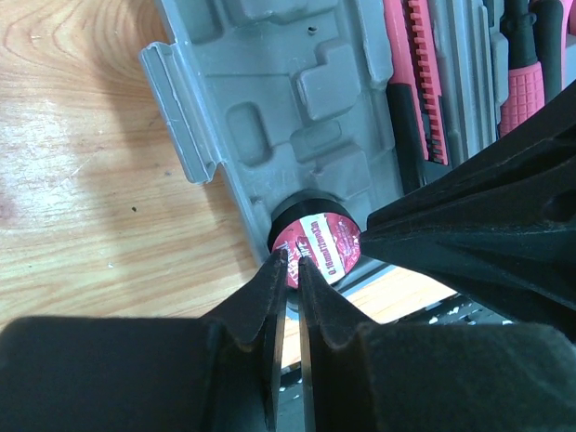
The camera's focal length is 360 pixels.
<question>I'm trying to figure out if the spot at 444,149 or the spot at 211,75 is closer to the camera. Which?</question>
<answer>The spot at 211,75.</answer>
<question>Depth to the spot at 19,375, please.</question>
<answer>Maybe 3.1 cm.</answer>
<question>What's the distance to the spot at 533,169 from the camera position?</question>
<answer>Looks like 10.1 cm.</answer>
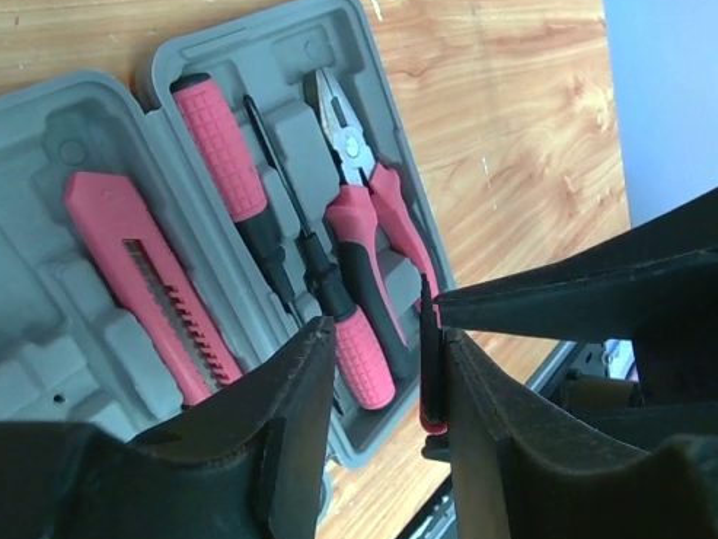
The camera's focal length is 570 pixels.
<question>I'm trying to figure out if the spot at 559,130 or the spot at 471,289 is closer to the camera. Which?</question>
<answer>The spot at 471,289.</answer>
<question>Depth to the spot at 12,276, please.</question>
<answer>Maybe 18.2 cm.</answer>
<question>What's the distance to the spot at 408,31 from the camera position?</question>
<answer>Looks like 33.4 cm.</answer>
